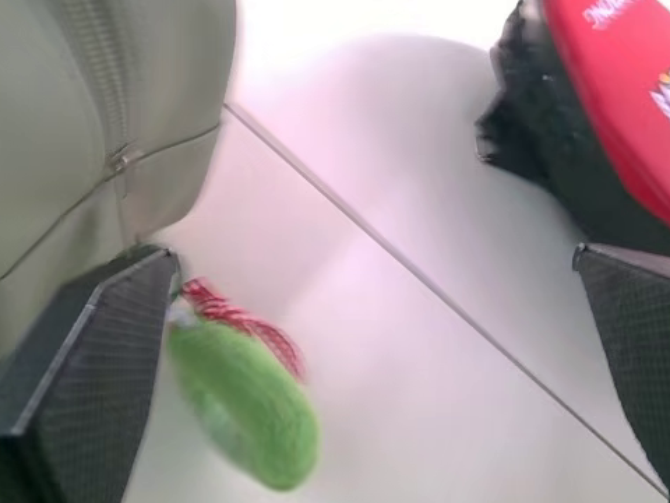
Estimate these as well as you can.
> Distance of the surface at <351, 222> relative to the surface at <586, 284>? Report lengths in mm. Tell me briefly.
Around 161 mm.
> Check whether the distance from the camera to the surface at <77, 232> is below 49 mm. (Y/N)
N
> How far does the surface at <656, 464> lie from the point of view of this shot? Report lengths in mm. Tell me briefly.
Close to 79 mm.
